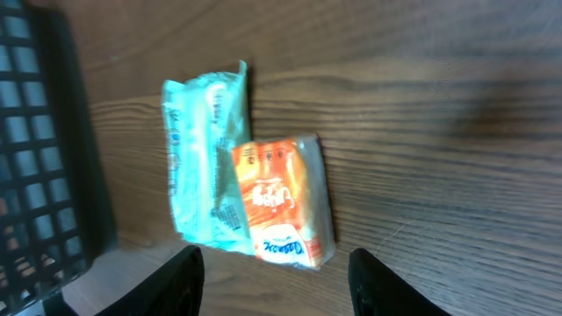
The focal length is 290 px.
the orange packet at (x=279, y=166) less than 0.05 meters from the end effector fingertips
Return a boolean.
false

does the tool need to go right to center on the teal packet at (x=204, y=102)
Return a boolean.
false

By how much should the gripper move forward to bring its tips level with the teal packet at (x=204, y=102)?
4.6 inches ahead.

